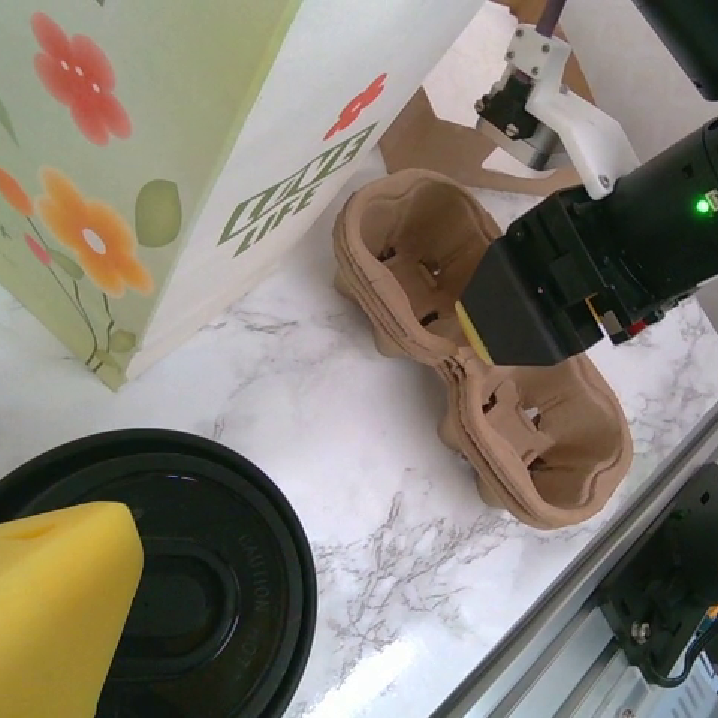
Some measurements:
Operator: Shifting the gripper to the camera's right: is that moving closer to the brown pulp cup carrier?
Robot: yes
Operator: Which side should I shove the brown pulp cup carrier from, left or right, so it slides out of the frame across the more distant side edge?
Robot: right
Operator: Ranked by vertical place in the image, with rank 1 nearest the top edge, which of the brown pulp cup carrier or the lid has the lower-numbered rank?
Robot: the brown pulp cup carrier
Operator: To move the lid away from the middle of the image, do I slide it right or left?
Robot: left
